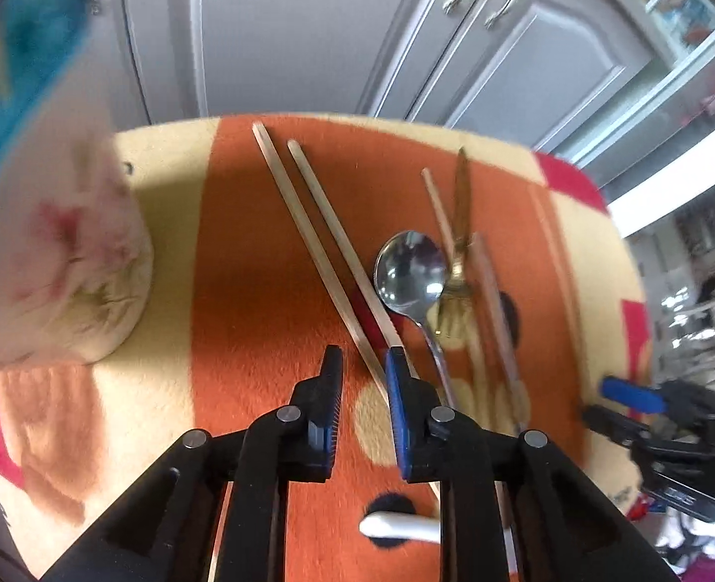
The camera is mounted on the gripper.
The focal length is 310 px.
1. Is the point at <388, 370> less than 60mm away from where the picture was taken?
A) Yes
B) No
B
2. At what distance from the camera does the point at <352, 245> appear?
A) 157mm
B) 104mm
A
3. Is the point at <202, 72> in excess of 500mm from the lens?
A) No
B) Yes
A
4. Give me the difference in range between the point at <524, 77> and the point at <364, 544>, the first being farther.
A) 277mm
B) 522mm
A
